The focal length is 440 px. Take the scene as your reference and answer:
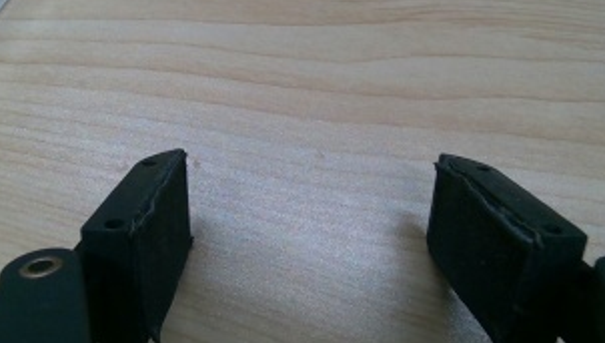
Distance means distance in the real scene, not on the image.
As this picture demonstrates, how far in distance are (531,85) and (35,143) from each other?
14.5cm

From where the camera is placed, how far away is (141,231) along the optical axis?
0.06 metres

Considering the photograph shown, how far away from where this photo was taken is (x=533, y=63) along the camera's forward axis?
140mm

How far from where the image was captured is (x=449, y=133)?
125mm

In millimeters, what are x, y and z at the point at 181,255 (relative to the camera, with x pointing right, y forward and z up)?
(-26, 90, -18)

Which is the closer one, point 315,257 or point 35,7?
point 315,257

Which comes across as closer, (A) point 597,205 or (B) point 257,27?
(A) point 597,205

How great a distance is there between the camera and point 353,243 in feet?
0.35

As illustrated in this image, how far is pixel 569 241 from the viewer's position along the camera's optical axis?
0.06 metres

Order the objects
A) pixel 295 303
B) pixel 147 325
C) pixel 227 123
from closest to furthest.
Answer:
pixel 147 325 < pixel 295 303 < pixel 227 123

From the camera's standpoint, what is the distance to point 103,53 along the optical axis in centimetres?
13.2

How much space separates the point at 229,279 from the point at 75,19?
10.2 centimetres

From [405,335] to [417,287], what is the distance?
0.01m

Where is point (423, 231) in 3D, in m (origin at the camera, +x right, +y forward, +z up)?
(0.030, 0.110, -0.015)

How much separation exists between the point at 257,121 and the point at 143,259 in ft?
0.21

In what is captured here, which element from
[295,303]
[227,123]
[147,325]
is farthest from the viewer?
[227,123]

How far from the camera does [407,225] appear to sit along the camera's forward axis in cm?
11.1

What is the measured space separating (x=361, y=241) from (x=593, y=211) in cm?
6.1

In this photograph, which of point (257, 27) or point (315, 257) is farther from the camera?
point (257, 27)

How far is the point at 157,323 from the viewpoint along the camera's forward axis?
71mm

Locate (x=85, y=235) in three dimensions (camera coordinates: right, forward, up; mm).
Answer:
(-31, 61, -9)

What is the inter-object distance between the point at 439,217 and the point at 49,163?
3.89 inches

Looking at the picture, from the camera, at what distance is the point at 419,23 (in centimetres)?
14.6
